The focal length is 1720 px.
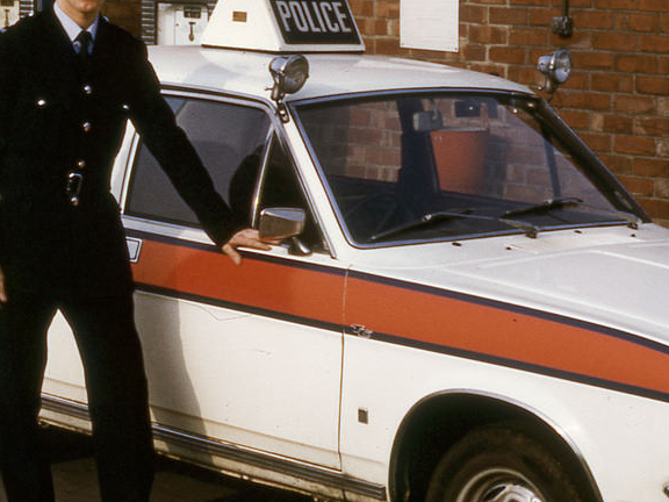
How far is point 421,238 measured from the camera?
16.9 feet

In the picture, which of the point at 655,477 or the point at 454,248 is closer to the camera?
the point at 655,477

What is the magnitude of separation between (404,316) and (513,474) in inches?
21.2

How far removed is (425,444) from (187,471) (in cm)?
173

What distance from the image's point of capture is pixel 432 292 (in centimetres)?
480

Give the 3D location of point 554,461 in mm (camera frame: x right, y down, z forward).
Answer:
(579, 554, 4530)

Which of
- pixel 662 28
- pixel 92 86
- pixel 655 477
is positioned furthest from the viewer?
pixel 662 28

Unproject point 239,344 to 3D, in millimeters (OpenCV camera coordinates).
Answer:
(-287, 283, 5213)

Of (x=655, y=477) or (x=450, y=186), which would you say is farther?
(x=450, y=186)

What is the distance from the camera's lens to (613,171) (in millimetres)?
8079

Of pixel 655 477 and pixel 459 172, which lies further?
pixel 459 172

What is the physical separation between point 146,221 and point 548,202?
4.27 feet

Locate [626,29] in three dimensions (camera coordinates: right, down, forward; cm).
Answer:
(135, -102, 795)

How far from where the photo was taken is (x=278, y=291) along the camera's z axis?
5118 millimetres

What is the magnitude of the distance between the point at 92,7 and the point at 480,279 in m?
1.40

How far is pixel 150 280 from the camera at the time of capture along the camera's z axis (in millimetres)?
5457

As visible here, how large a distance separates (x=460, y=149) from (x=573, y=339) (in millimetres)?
1281

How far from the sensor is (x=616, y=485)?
438 centimetres

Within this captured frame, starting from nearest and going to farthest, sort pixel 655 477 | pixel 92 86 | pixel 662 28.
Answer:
pixel 655 477 < pixel 92 86 < pixel 662 28

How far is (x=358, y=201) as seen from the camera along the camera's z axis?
5.21m

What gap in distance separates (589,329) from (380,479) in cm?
83

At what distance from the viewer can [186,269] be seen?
5.37 metres

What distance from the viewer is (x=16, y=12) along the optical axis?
385 inches
